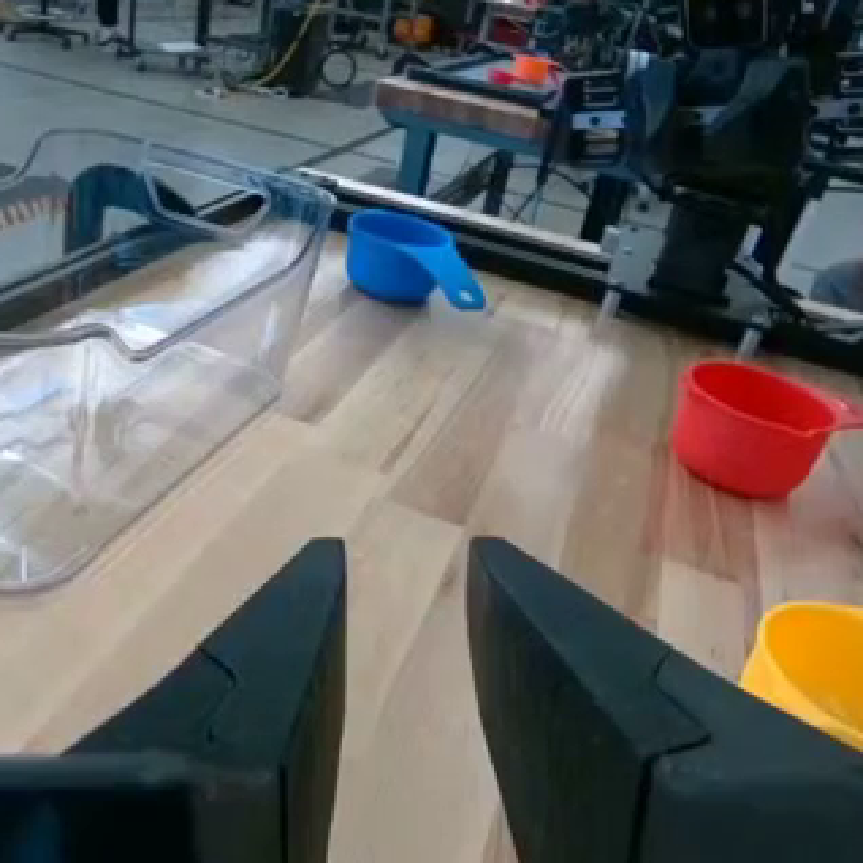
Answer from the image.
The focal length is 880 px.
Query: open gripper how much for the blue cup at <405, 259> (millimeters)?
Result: 83 mm.
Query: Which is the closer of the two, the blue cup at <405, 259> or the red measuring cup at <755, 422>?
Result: The red measuring cup.
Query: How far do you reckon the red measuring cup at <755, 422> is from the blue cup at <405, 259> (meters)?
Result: 0.261 m.
